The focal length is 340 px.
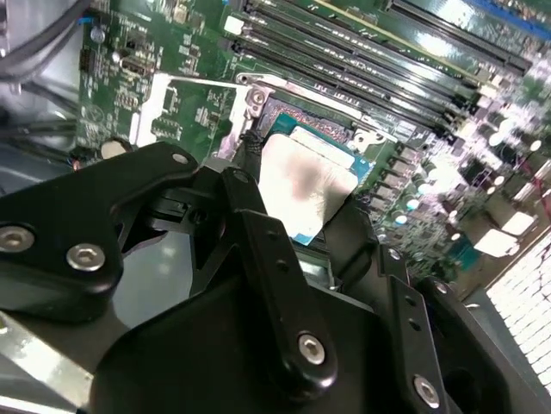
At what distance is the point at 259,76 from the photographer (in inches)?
8.06

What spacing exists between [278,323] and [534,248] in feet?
0.751

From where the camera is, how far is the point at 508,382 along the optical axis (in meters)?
0.081

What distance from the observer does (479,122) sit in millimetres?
197

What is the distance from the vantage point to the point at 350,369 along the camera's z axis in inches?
2.75

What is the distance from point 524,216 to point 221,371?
23.5 cm

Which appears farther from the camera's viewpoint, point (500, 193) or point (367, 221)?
point (500, 193)

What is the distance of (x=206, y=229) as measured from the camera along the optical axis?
0.109m

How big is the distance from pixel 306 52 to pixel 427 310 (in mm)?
152

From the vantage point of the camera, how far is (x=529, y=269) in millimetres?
218

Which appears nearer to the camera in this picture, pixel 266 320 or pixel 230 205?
pixel 266 320

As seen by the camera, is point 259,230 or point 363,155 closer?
point 259,230

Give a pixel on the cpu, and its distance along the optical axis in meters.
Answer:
(303,181), 0.145 meters

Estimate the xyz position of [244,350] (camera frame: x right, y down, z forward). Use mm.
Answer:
(-6, 27, 64)

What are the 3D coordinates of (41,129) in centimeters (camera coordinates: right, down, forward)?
(-16.5, -5.4, 24.0)

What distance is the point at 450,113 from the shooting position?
0.675ft

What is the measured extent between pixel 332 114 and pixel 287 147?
0.090 metres

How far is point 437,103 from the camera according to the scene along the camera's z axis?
0.206 metres
